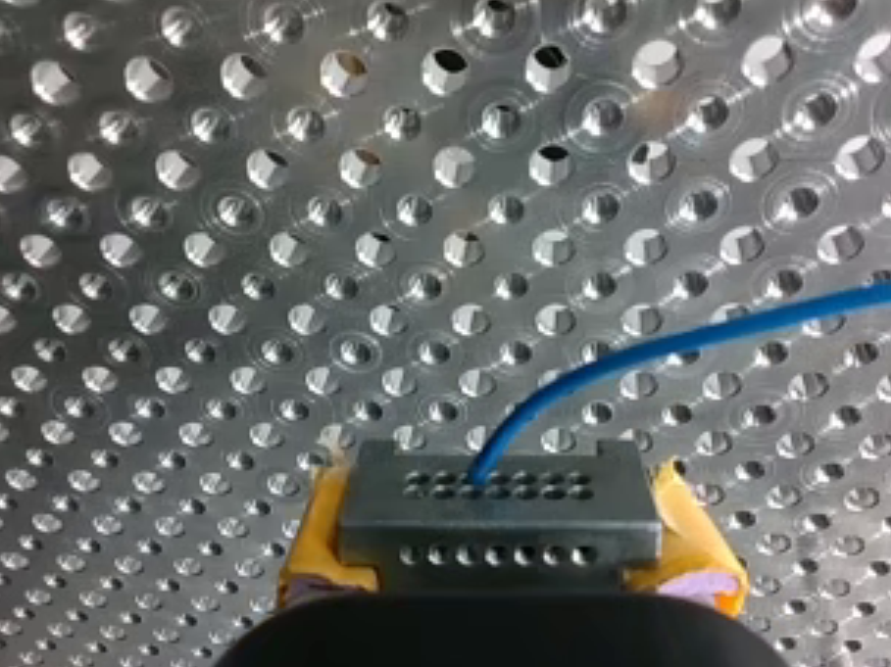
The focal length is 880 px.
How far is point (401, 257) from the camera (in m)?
0.199
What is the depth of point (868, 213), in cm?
18.0
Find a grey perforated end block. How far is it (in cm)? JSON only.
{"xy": [545, 530], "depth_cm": 11.0}
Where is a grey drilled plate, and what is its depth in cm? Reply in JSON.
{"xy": [251, 233], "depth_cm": 19.8}
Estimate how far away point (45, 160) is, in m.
0.191
